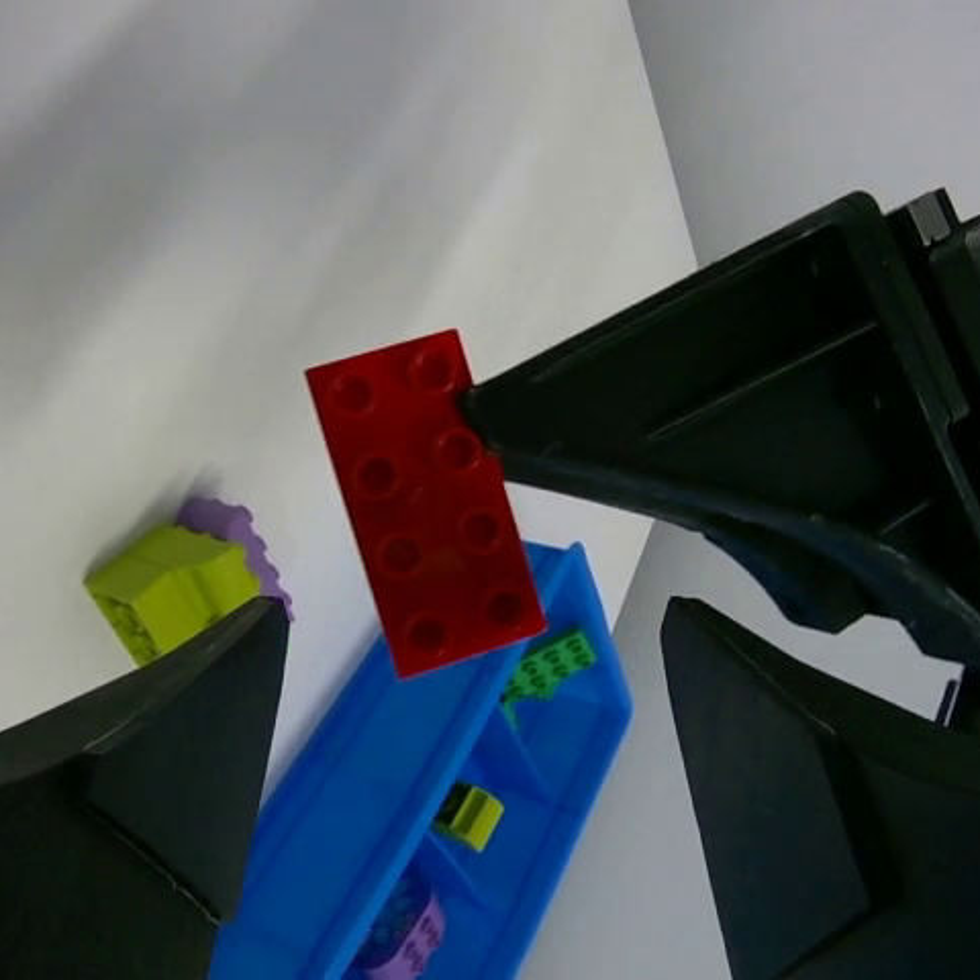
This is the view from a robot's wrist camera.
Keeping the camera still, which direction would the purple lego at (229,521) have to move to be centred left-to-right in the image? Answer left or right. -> right
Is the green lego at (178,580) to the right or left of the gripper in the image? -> left
